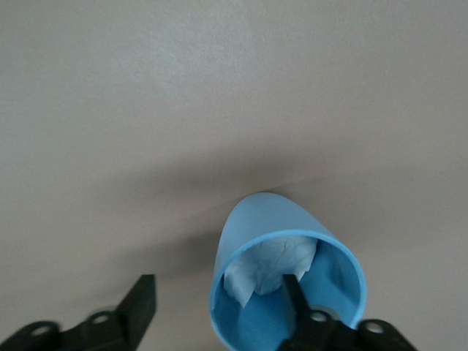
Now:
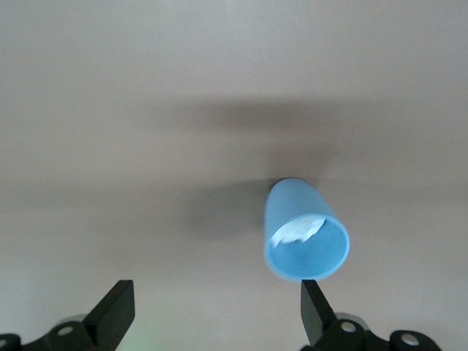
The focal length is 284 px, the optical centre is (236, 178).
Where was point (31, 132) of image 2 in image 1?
[200, 112]
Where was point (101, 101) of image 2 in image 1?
[302, 30]
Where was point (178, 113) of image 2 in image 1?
[417, 17]
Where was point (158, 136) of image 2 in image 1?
[388, 63]
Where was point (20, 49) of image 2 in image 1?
out of view
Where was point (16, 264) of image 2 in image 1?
[180, 342]
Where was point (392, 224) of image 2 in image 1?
out of view
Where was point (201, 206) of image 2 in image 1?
[455, 162]
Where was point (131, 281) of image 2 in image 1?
on the gripper
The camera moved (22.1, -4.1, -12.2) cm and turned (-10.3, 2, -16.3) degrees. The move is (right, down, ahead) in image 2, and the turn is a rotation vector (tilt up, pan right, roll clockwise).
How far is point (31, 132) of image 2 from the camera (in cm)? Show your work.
In image 1: (200, 112)
Lens distortion: small
Corrected for the turn = (200, 112) rotated by (10.3, -2, 16.3) degrees = (216, 46)
Parallax in x = 216 - 31 = 185 px
Pixels from centre = 216 - 236 = -20 px
Depth = (focal length * move right - pixels from centre * move ahead) / parallax = (284 * 22.1 - (-20) * (-12.2)) / 185 = (6276.4 - 244) / 185 = 6032.4 / 185 = 32.6 cm
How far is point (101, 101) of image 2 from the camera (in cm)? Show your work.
In image 1: (302, 30)
Lens distortion: small
Corrected for the turn = (302, 30) rotated by (10.3, -2, 16.3) degrees = (349, -13)
Parallax in x = 349 - 101 = 248 px
Pixels from centre = 349 - 236 = 113 px
Depth = (focal length * move right - pixels from centre * move ahead) / parallax = (284 * 22.1 - 113 * (-12.2)) / 248 = (6276.4 - (-1378.6)) / 248 = 7655 / 248 = 30.9 cm
